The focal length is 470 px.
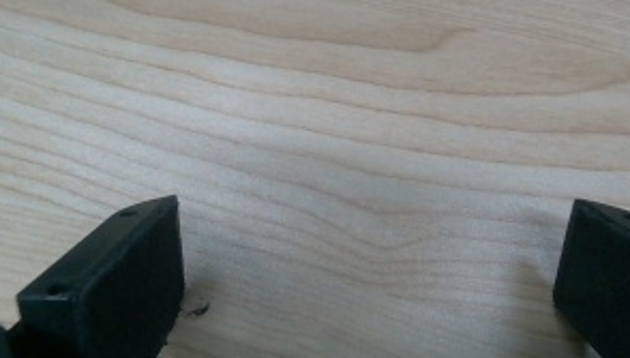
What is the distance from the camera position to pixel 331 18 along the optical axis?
14.5 cm

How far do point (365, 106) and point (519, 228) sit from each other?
0.050m

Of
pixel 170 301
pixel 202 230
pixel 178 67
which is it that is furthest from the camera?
pixel 178 67

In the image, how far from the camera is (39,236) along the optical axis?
0.364ft

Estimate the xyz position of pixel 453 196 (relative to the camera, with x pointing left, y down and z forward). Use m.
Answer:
(-0.034, 0.004, 0.113)

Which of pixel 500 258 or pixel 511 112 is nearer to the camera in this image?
pixel 500 258

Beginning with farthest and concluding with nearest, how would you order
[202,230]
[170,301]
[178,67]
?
[178,67], [202,230], [170,301]

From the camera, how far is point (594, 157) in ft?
0.386

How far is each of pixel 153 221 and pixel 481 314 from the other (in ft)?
0.229

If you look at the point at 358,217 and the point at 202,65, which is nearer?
the point at 358,217

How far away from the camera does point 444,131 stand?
0.402 feet

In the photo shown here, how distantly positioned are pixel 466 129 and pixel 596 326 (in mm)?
60

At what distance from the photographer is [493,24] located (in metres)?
0.142

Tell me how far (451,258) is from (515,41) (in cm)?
7.3

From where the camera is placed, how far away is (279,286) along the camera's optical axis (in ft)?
0.339

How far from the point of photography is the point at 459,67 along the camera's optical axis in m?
0.134

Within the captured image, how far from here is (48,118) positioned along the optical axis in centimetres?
12.8

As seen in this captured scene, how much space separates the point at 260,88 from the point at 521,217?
76 mm

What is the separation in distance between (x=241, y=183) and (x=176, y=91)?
0.118 feet

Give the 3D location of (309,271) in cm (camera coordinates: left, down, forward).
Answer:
(0.1, 2.1, 10.5)

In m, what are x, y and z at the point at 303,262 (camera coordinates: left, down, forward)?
(0.003, 0.019, 0.106)

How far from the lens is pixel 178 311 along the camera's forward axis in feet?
0.326

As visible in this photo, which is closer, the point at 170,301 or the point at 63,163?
the point at 170,301
